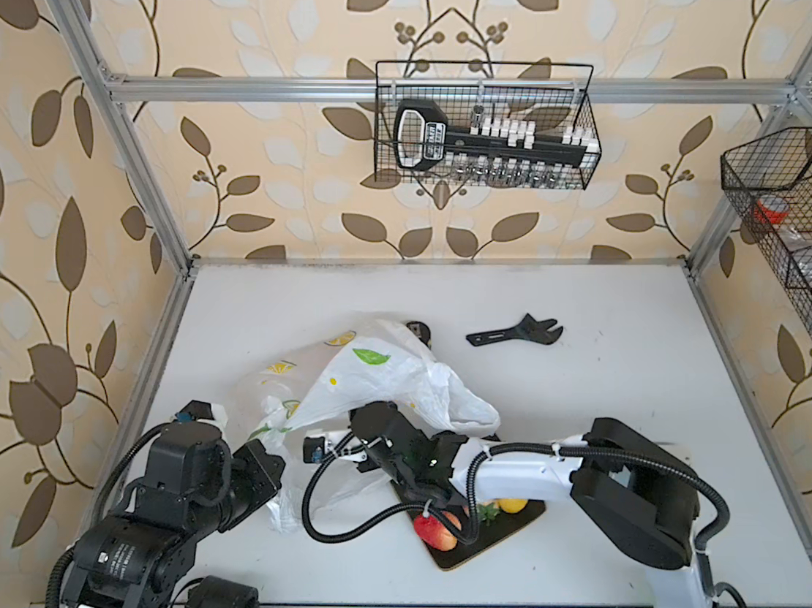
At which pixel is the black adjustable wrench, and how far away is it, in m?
(545, 332), 1.095 m
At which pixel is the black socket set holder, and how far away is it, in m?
(424, 135), 0.856 m
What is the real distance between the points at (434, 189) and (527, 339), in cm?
36.2
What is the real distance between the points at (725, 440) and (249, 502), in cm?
81.8
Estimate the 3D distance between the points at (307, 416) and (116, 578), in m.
0.339
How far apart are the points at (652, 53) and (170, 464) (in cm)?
94.5
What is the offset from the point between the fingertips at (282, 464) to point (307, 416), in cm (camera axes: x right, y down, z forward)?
2.5, -5.5, 4.7
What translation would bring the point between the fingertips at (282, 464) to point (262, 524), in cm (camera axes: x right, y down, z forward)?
-0.9, 5.5, -6.2
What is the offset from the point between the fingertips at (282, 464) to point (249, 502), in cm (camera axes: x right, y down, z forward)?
-1.1, 1.3, -10.8
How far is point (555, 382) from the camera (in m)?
1.077
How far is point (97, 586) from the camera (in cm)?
43.9
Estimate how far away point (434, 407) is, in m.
0.772
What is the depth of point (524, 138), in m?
0.838
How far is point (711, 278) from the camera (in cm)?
122.5
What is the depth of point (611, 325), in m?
1.119
